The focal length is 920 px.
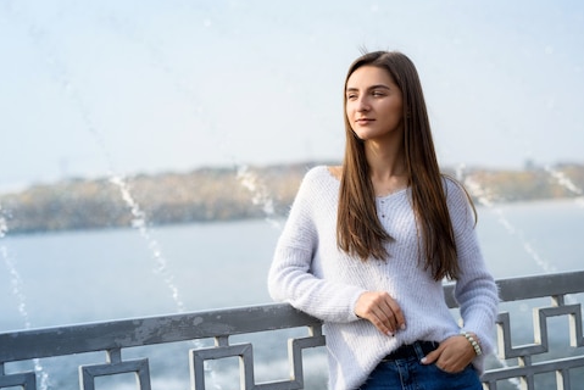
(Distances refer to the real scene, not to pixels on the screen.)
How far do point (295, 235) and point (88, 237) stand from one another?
117 ft

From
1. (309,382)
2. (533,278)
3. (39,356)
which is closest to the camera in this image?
(39,356)

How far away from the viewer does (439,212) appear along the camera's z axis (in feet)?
7.04

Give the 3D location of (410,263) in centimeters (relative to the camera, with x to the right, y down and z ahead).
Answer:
(28, 16, 214)

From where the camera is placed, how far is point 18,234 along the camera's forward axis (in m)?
39.9

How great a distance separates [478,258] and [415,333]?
0.96ft

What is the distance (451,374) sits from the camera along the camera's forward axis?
209 cm

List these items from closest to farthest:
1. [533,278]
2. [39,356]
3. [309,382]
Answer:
[39,356] → [533,278] → [309,382]

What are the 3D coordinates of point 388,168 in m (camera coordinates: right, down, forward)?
(0.23, -0.06, 2.22)

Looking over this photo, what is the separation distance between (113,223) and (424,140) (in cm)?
3824

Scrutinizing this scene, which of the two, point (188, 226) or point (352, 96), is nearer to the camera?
point (352, 96)

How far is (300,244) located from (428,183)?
0.34 m

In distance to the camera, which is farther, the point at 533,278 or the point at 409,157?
the point at 533,278

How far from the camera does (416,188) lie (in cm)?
216

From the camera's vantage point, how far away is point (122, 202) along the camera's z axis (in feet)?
137

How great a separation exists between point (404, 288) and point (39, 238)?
41.5m

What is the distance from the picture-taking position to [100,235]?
37780 millimetres

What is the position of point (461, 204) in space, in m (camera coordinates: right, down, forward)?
(0.41, 0.02, 2.23)

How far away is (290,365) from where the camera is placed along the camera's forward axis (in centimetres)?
234

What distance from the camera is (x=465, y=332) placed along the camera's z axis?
2.14 metres

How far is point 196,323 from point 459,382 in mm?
621

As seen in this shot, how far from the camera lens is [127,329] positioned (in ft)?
6.90
